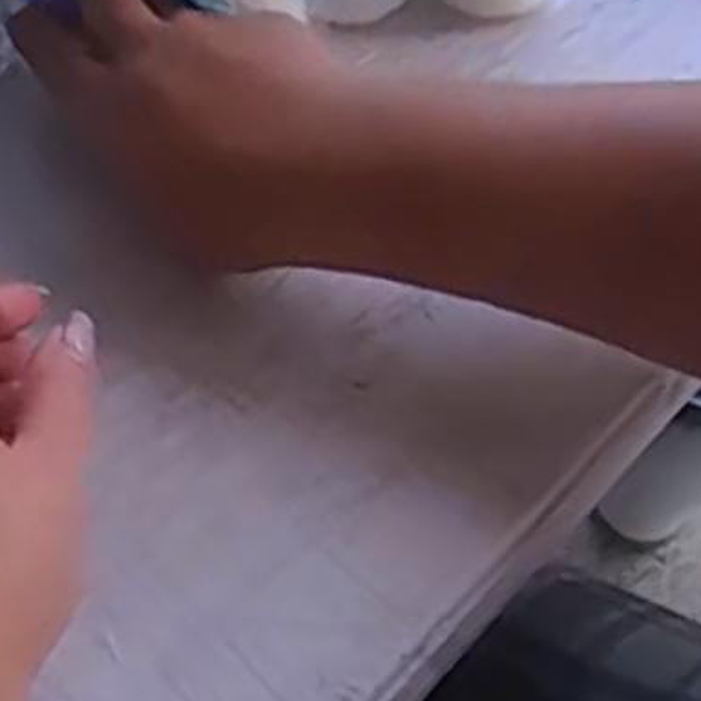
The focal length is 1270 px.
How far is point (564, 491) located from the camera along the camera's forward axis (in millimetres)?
382

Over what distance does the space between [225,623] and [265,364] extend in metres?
0.08

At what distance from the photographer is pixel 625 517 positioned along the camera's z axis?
116.4 cm

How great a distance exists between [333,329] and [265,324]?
2.1cm

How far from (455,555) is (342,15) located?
0.21m

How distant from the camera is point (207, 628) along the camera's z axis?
0.35 m

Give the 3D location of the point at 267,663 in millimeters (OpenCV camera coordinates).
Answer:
(-23, 84, 344)

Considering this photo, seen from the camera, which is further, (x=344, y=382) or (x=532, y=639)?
(x=532, y=639)

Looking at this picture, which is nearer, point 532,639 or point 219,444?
point 219,444

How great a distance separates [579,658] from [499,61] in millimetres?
237

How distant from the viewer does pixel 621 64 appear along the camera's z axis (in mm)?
468

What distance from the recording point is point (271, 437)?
38.0 centimetres

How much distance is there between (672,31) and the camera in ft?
1.56

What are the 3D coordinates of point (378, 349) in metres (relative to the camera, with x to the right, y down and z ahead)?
(0.009, 0.000, 0.395)

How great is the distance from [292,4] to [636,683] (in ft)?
0.95

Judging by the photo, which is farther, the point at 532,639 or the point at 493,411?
the point at 532,639

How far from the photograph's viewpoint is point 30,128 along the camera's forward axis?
0.43 metres

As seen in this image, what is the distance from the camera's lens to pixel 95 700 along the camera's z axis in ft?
1.11

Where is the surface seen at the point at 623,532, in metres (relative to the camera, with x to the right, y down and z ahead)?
(0.247, 0.165, 1.165)

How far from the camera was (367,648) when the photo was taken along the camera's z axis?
34.9cm

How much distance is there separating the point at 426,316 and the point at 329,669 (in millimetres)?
117
